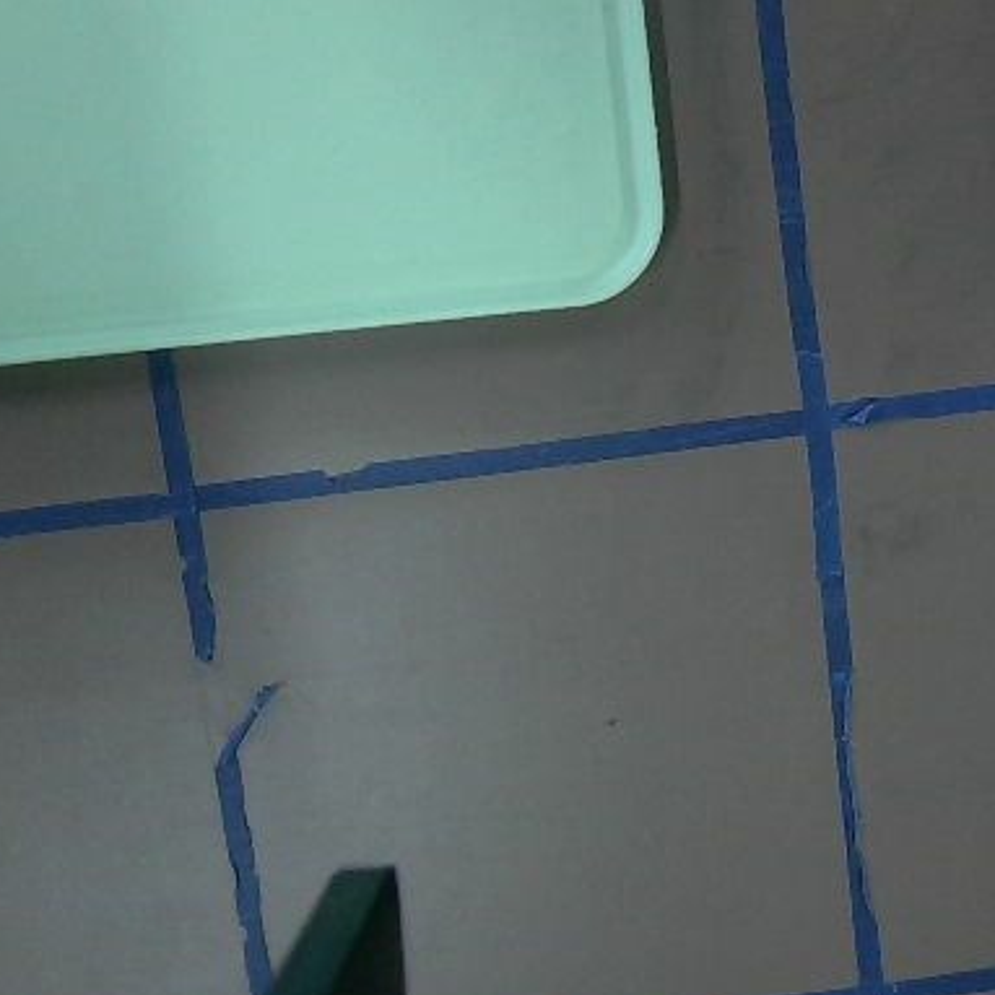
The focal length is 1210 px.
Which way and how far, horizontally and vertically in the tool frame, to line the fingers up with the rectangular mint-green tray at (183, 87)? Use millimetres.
Left by 192 mm / up by 162 mm.
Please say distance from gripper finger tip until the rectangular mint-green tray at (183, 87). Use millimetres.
Approximately 386 mm.
